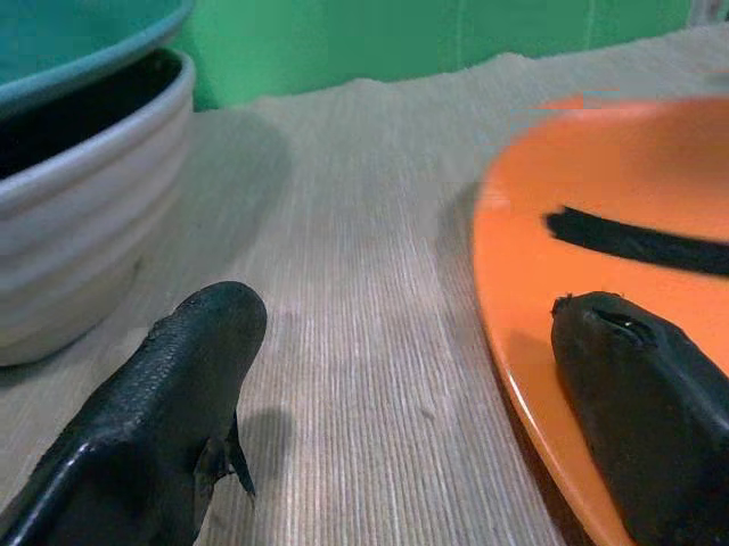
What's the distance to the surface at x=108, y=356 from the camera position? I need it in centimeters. That's 13.9cm.
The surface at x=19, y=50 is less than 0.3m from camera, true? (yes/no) Yes
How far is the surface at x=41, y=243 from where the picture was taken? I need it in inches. Around 3.6in.
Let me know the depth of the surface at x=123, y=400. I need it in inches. Its depth is about 2.4in.
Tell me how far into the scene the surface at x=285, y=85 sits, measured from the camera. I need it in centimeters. Somewhere near 28.6cm.
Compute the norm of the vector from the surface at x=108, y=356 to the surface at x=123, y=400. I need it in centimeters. My estimate is 9.1cm.
